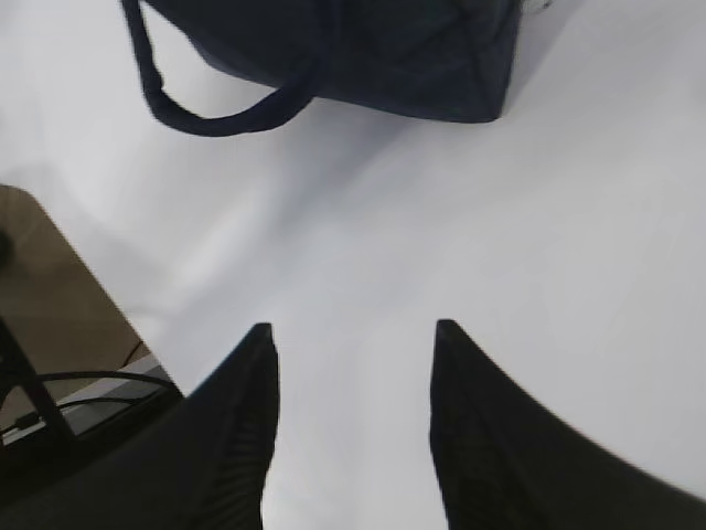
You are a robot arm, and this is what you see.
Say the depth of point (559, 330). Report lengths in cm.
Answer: It's about 34 centimetres away.
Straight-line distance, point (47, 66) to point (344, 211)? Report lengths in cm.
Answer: Straight line: 32 centimetres.
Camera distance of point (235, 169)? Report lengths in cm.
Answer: Roughly 42 centimetres.
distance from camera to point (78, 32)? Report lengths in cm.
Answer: Estimated at 48 centimetres.
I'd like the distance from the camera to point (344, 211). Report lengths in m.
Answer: Looks like 0.39 metres.
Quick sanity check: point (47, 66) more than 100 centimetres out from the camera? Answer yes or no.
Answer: No.
